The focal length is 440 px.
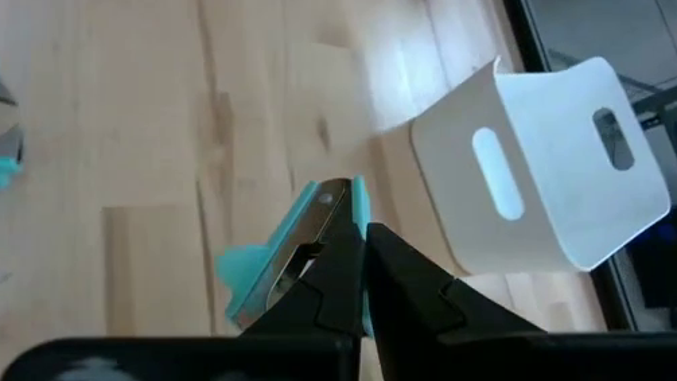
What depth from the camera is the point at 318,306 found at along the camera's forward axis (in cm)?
6.6

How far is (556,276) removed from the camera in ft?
1.246

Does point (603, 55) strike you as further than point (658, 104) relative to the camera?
Yes

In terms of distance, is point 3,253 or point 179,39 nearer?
point 3,253

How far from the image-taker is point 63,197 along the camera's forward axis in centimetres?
18.3

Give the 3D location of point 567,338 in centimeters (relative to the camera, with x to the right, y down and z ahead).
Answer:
(1.9, 1.2, 3.7)

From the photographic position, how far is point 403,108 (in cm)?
32.8

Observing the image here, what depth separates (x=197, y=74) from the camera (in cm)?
23.7

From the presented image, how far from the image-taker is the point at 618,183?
383mm

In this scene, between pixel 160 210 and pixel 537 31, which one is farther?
pixel 537 31

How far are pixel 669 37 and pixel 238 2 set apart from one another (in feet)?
16.167

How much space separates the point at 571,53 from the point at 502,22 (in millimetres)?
2742

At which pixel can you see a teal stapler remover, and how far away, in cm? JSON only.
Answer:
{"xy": [294, 245], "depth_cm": 12.2}

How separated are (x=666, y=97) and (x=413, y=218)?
305.0 cm

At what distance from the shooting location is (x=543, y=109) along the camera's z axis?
0.413 meters

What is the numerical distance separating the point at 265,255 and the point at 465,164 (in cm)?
18.9

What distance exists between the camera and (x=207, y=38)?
24.7cm

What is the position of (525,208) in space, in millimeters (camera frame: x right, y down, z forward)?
(107, 10, 253)
